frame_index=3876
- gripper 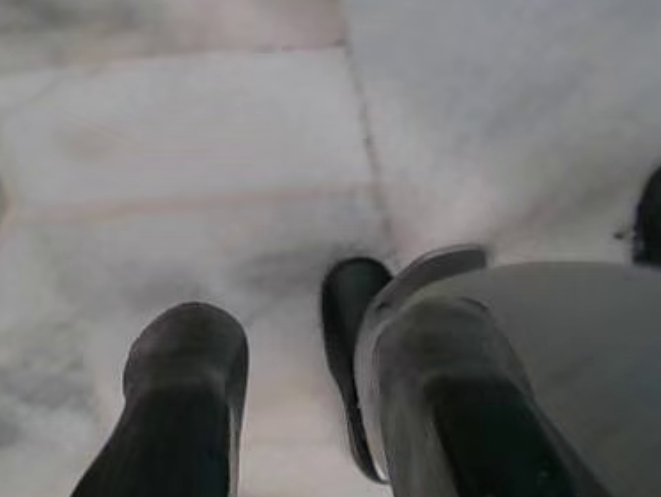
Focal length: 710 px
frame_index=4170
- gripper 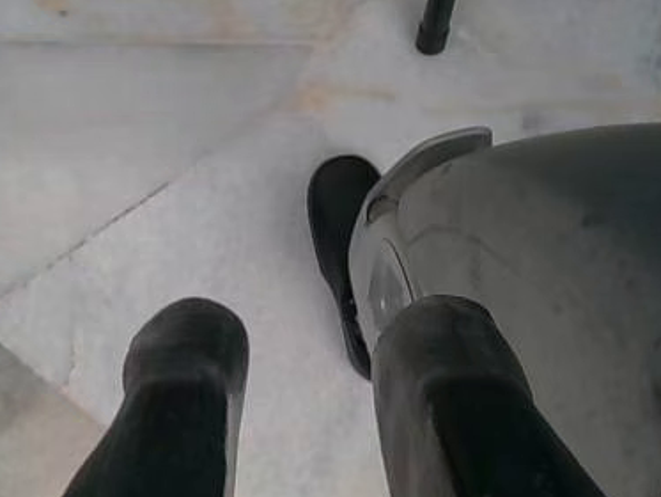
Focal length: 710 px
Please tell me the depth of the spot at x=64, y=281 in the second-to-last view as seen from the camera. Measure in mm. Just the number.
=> 584
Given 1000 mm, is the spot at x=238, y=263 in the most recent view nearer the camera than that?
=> yes
